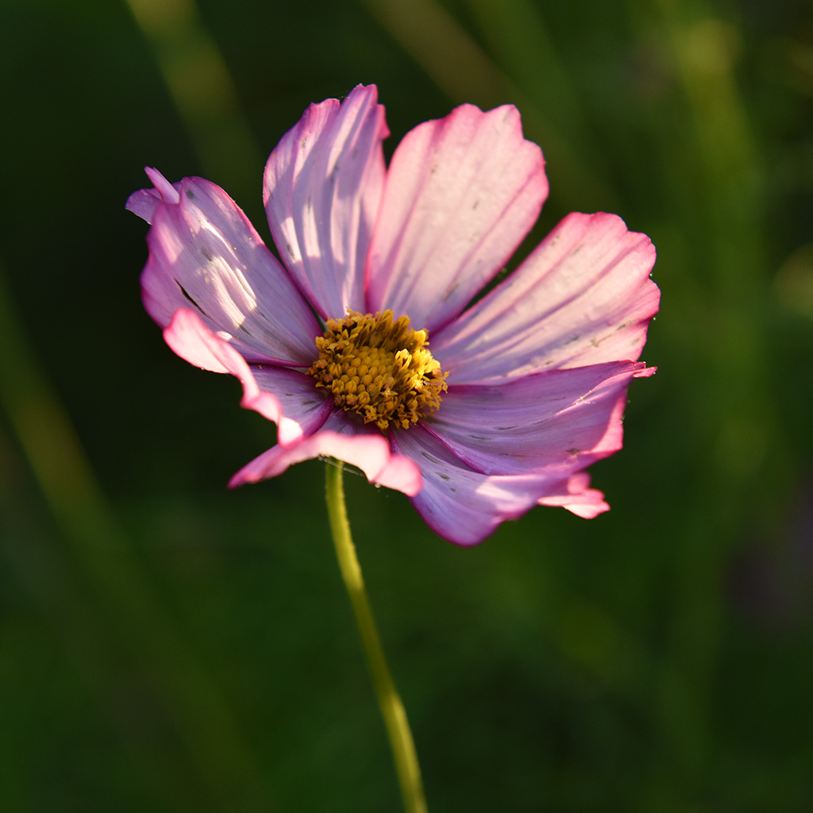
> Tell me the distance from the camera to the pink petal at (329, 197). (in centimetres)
The pink petal at (329, 197) sits about 15.4 cm away.
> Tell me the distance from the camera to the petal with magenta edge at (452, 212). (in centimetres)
The petal with magenta edge at (452, 212) sits about 15.7 cm away.
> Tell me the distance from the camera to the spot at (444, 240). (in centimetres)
The spot at (444, 240) sits about 15.9 cm away.
